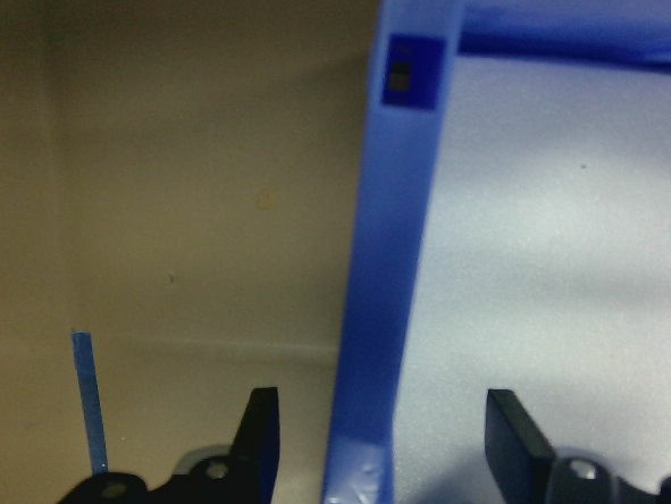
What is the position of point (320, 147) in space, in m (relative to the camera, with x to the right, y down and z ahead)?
(-0.006, -0.044, 0.219)

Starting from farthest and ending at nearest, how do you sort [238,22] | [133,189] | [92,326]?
[92,326]
[133,189]
[238,22]

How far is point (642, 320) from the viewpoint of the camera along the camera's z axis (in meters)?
0.220

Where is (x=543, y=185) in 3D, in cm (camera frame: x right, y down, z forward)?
(8.4, -2.7, 21.2)

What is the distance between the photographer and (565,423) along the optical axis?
0.237 m

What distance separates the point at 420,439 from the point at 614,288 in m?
0.107

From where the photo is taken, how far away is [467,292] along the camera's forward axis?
0.737ft

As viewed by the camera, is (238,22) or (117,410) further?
(117,410)

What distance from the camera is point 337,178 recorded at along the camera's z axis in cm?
22.2

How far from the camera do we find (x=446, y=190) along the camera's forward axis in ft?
0.708

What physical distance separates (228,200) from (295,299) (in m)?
0.054

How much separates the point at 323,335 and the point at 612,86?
0.157 meters

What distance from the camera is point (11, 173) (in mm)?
236

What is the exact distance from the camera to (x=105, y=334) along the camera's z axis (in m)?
0.256

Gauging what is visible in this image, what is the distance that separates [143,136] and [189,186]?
0.028 meters

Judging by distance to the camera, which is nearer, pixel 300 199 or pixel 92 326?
pixel 300 199

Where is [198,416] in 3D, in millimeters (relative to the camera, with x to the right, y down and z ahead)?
(-69, 82, 264)

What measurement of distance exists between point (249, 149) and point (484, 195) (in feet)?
0.327

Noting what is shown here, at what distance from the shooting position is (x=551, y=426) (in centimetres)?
23.8

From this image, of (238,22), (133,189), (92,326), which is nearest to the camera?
(238,22)

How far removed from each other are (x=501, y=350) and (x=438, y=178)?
8.0cm

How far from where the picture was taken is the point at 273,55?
0.690ft

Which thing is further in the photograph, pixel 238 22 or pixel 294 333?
pixel 294 333
